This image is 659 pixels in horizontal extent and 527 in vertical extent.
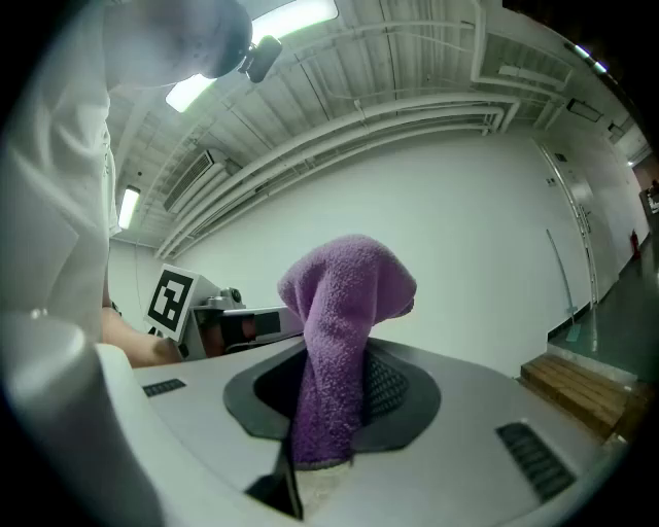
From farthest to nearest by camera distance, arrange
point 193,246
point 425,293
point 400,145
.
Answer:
1. point 193,246
2. point 400,145
3. point 425,293

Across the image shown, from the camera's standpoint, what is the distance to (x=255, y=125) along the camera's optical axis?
3.676 feet

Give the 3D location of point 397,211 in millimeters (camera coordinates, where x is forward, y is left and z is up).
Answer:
(1223, -558, 418)

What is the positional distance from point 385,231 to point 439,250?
456 mm

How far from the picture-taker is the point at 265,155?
1167 millimetres

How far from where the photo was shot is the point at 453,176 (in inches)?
42.64

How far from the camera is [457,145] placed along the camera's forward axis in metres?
1.08

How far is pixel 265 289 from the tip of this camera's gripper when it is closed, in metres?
1.64

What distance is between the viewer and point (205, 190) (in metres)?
1.39

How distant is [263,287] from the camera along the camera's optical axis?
1581mm

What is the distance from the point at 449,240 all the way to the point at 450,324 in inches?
25.71

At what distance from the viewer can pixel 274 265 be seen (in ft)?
5.14

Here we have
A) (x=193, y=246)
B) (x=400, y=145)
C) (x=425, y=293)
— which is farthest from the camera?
(x=193, y=246)

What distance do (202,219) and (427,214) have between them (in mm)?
2613

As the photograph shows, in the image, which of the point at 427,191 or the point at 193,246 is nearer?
the point at 427,191

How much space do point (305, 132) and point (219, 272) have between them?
198.3 centimetres

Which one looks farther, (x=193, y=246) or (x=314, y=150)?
(x=193, y=246)

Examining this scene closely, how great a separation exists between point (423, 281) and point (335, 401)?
4.071 ft

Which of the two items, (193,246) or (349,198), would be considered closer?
(349,198)

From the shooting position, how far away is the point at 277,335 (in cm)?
13.3

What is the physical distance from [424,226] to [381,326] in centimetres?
87.0

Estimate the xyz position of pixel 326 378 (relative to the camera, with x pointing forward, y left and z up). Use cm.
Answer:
(6.5, 0.2, -5.7)

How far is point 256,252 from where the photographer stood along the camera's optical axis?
5.507 ft

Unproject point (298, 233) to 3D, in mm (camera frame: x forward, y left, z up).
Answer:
(1521, 335, 280)

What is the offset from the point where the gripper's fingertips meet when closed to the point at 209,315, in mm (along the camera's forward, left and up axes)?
(15, 109, 1)

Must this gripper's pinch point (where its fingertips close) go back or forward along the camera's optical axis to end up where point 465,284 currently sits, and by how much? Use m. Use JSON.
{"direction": "forward", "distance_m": 0.861}

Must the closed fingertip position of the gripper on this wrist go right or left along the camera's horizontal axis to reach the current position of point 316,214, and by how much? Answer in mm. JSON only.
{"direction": "left", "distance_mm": 140}
